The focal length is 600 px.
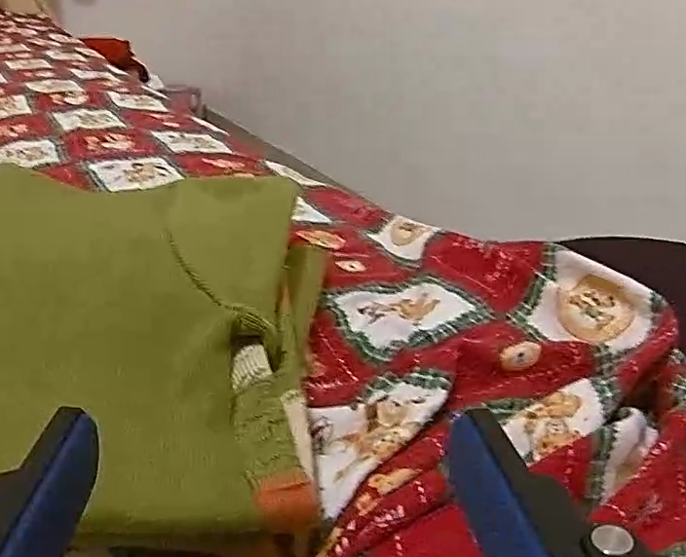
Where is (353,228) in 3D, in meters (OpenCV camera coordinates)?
(0.008, -0.038, 0.455)

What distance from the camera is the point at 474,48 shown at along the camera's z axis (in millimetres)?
1261

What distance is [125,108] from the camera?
63.7cm

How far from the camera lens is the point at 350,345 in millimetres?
328

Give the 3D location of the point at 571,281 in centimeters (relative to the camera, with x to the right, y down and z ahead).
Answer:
(14.6, 0.3, 36.3)

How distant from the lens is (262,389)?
0.769 feet

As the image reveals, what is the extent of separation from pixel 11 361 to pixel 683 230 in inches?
43.81

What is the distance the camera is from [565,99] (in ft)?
3.70

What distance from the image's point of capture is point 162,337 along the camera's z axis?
25.4 centimetres

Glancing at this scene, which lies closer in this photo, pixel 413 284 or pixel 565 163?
pixel 413 284

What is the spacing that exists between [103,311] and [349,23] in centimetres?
147.1

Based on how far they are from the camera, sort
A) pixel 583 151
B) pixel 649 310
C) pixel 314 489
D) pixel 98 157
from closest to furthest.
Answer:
pixel 314 489, pixel 649 310, pixel 98 157, pixel 583 151

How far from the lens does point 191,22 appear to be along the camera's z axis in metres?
2.09

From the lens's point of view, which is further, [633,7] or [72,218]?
[633,7]

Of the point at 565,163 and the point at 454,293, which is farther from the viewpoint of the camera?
the point at 565,163

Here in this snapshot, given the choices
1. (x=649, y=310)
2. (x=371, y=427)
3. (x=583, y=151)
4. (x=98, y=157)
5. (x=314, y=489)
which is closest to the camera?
(x=314, y=489)

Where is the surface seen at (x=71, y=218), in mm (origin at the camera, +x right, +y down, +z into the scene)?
(-160, -35, 328)

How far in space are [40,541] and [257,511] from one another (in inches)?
5.03

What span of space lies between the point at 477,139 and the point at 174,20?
4.426 ft

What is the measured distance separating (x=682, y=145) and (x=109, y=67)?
99.0cm

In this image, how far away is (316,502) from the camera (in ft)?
0.65

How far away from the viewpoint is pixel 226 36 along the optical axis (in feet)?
6.59

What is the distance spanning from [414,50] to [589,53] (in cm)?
48.2
